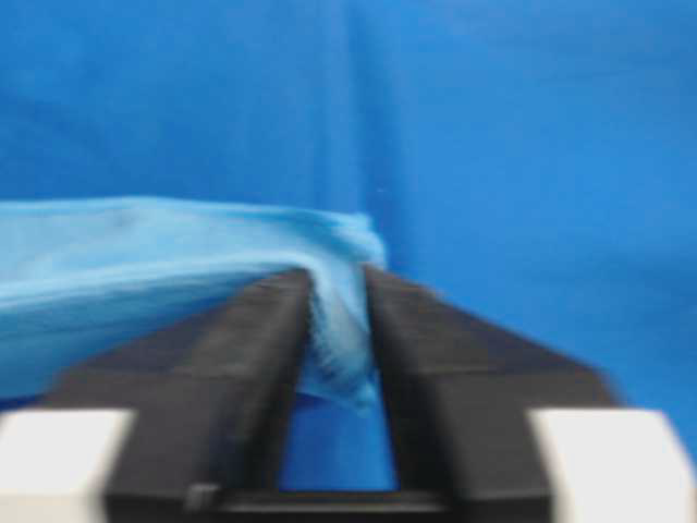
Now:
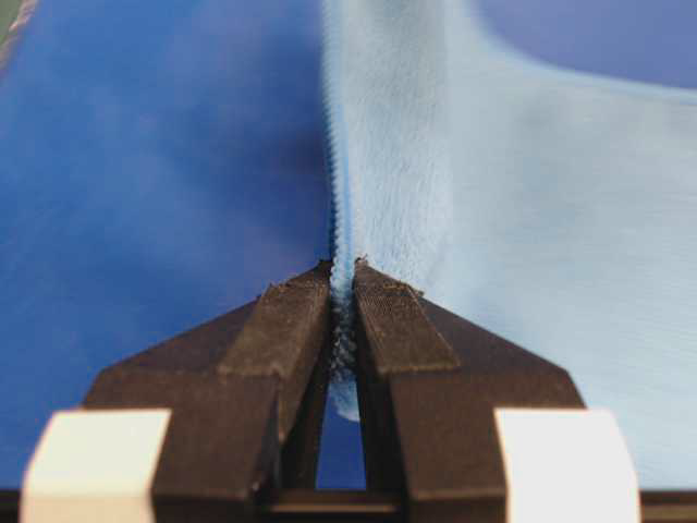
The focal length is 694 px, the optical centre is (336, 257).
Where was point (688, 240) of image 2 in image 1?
out of view
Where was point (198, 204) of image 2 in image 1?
out of view
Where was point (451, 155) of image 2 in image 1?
out of view
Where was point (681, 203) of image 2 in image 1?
out of view
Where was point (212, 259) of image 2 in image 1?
out of view
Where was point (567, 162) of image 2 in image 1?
out of view
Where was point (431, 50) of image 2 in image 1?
out of view
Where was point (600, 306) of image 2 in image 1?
out of view
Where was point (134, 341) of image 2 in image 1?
on the gripper
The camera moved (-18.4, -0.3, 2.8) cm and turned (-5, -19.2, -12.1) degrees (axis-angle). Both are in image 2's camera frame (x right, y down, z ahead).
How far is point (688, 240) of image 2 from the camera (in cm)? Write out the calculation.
Match in image 1: out of view, so can't triangulate
Estimated depth ≈ 22.7 cm
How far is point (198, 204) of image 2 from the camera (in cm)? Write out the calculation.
Match in image 1: out of view, so can't triangulate
Estimated depth ≈ 26.1 cm
